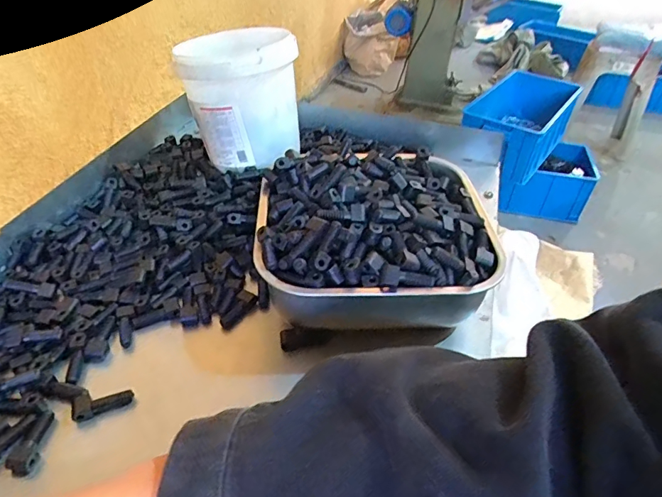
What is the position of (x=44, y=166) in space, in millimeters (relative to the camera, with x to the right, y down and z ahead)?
(-703, -201, 1129)

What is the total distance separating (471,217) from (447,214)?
2.0 cm

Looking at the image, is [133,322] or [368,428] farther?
[133,322]

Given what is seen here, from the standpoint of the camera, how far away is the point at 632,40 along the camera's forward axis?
203.2 centimetres

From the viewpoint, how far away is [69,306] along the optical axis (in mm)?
349

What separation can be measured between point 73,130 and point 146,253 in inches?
39.15

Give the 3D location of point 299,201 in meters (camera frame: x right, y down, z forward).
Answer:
(-0.024, -0.035, 0.347)

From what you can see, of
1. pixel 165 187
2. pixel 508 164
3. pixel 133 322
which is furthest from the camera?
pixel 508 164

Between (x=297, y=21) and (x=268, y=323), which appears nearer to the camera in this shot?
(x=268, y=323)

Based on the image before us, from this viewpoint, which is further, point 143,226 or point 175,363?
point 143,226

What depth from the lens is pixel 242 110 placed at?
0.439m

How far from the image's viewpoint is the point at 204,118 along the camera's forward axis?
0.457 meters

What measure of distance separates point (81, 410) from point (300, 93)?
8.493ft

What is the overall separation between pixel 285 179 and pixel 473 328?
7.62 inches

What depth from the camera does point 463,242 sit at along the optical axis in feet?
1.099

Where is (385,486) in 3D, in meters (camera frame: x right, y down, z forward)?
(0.022, 0.098, 0.190)

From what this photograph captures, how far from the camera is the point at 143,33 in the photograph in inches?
53.27

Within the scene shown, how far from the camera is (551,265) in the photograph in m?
1.557

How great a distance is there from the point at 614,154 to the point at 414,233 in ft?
8.491

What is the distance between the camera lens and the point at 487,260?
0.321 m

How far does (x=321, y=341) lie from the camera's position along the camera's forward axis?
0.339 metres

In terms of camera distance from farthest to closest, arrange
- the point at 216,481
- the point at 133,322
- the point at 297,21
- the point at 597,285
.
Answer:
the point at 297,21, the point at 597,285, the point at 133,322, the point at 216,481

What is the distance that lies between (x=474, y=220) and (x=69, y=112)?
117.1 cm
